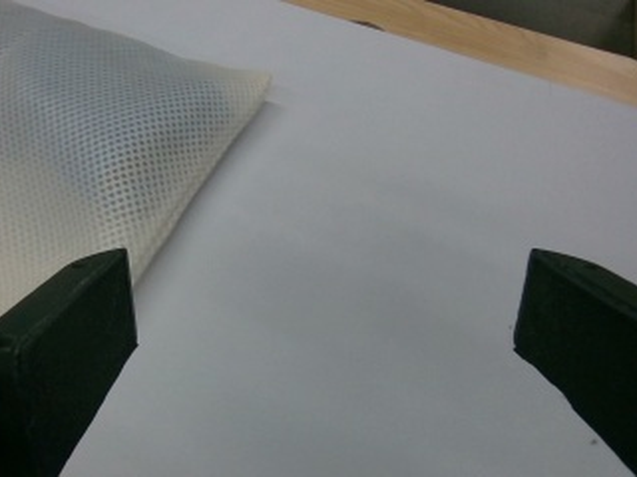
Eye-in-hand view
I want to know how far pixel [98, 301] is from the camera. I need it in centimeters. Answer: Approximately 7.5 cm.
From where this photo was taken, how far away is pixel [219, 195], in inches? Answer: Approximately 9.9 in.
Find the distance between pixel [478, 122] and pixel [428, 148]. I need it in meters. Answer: Approximately 0.047 m.
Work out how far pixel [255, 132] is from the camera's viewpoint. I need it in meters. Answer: Approximately 0.281 m.
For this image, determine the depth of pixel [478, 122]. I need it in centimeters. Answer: Approximately 30.8 cm.
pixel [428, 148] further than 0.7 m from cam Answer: No.
